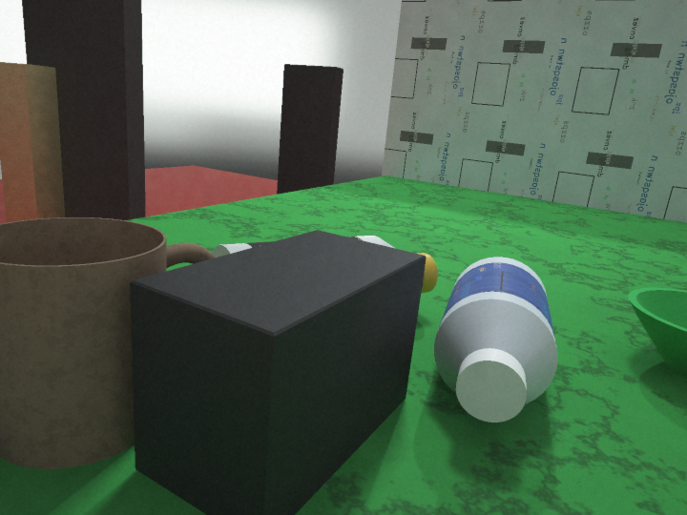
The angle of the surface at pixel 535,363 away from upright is 17°.
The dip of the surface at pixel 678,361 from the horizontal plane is 50°.
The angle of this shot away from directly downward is 74°.
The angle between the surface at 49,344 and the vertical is 1°.
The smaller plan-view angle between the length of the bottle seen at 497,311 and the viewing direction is 17°.
